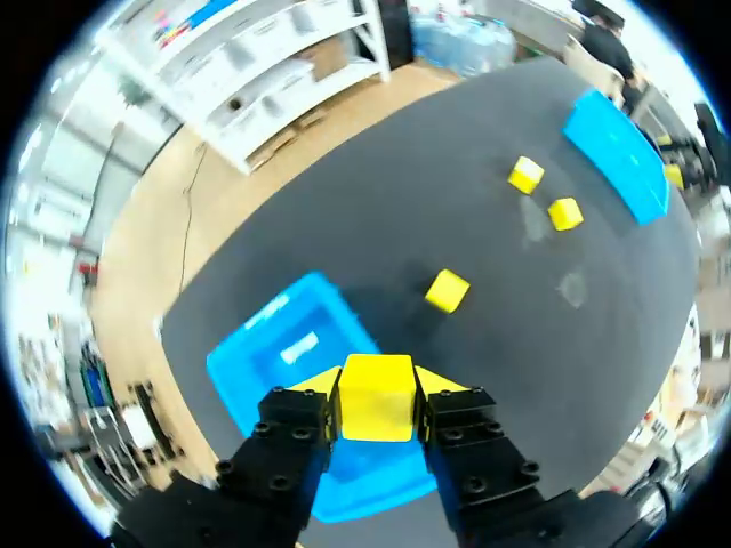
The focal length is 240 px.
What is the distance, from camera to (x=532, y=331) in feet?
0.751

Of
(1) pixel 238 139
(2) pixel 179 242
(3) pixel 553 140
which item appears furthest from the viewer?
(2) pixel 179 242

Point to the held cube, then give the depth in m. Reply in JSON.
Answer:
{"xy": [377, 395], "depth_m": 0.095}

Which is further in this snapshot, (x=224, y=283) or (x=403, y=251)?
(x=224, y=283)

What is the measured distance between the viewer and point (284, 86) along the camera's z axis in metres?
0.883

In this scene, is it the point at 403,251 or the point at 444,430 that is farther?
the point at 403,251

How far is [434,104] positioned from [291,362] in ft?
1.378

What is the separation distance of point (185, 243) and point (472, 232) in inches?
64.81

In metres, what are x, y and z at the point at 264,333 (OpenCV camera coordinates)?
(-0.115, 0.056, 0.223)

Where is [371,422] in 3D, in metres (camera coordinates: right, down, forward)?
(-0.002, 0.067, 0.097)

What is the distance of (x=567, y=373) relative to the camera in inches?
8.31

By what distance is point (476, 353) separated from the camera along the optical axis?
235 millimetres

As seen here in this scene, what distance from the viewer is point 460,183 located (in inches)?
10.61

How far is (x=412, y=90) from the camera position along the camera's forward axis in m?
1.202

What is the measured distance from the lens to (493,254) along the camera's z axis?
0.250 metres

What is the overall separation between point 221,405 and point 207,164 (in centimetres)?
176.1

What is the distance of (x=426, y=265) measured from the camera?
258 mm

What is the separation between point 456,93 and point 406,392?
0.433 metres
